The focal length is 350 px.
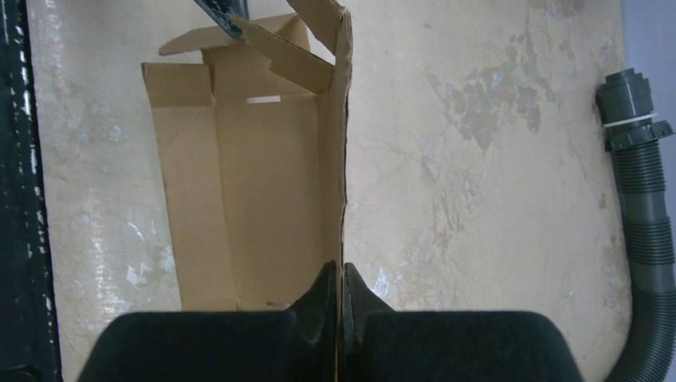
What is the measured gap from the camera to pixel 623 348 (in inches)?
19.13

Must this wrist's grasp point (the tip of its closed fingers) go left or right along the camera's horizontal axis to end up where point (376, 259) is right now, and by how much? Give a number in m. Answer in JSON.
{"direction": "right", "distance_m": 0.036}

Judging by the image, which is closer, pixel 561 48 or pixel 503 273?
pixel 503 273

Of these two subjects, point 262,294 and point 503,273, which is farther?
point 503,273

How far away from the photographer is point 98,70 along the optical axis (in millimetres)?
287

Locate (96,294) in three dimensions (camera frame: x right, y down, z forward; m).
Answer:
(-0.206, 0.082, 0.284)

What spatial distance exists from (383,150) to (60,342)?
33.2cm

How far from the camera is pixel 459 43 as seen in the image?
405 mm

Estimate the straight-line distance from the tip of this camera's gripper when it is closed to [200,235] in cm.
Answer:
19.5

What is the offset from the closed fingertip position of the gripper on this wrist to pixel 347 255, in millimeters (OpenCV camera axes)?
(5, 35, 208)

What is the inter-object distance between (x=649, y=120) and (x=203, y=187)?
0.535 m

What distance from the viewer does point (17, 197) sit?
266mm

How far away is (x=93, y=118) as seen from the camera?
0.937 ft

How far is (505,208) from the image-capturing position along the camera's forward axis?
1.388 ft

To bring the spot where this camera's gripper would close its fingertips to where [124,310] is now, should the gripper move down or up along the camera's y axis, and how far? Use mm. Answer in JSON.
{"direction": "down", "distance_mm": 72}

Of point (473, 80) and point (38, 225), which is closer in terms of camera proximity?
point (38, 225)

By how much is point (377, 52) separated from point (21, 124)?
0.321 meters

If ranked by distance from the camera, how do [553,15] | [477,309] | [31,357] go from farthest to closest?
[553,15], [477,309], [31,357]

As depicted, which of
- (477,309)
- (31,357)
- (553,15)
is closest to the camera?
(31,357)

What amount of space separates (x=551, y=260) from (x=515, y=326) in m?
0.488

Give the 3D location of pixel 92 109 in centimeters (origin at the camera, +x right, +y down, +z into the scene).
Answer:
(-21.0, -7.2, 28.6)

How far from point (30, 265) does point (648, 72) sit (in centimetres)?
76.8

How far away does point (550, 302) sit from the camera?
0.444 metres

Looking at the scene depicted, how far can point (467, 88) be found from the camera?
0.408m

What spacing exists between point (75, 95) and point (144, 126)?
0.056 meters

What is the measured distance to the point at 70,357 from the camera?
277 mm

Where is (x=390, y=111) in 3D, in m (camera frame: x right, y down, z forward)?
(0.049, -0.091, 0.374)
